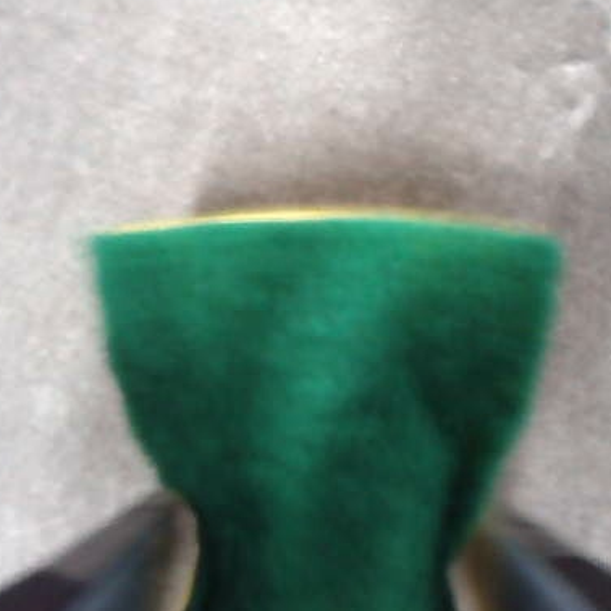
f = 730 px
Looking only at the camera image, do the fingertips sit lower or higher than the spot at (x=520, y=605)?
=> higher
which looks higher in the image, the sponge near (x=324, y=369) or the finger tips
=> the sponge near (x=324, y=369)
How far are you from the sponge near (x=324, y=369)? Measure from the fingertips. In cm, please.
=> 4.1 cm
